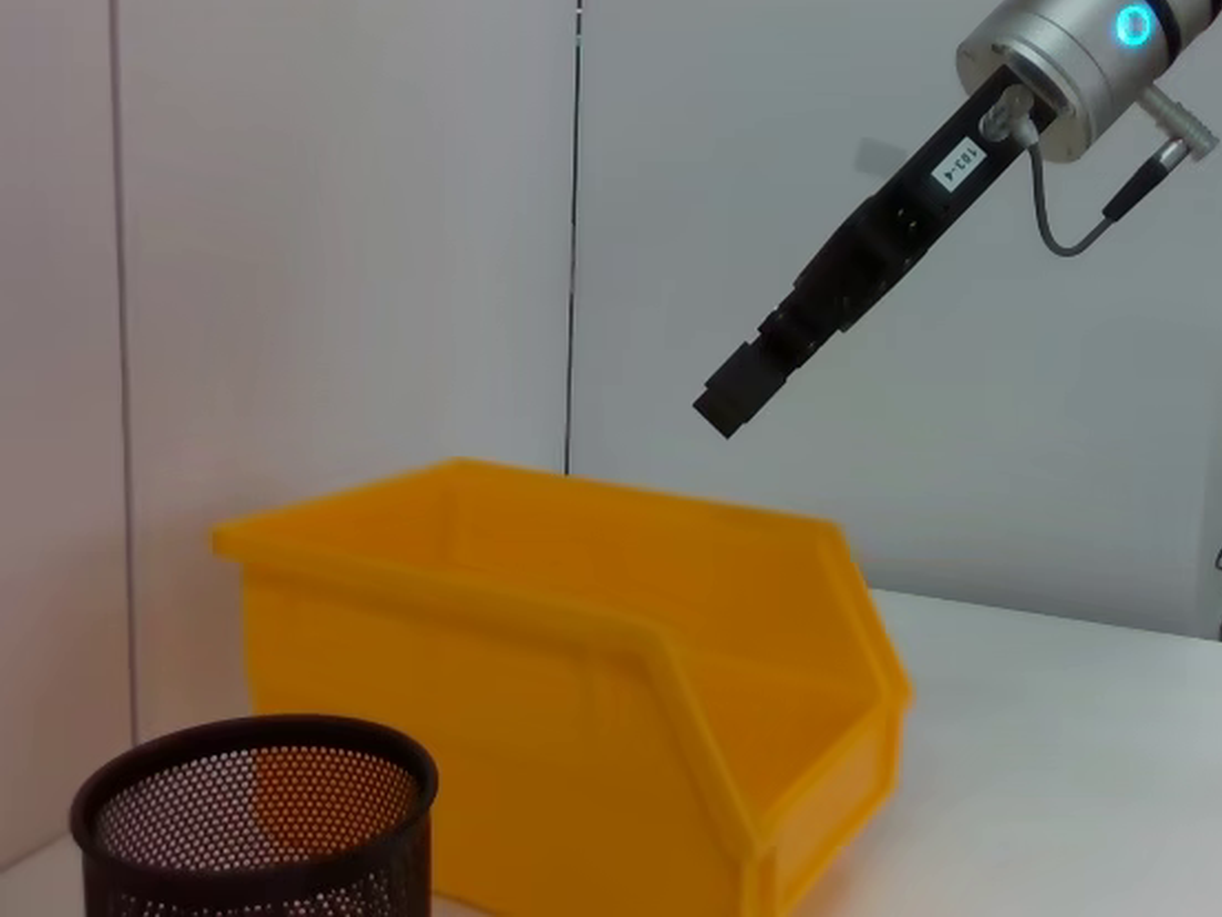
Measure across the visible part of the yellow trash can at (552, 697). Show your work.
Physical size ≈ 23.6 cm
Opposite edges: (246, 647), (896, 755)
Size in pixels = √((896 − 246)² + (755 − 647)²) = 659 px
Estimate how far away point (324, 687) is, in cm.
46.5
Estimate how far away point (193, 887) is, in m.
0.28
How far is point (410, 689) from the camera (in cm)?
44.7
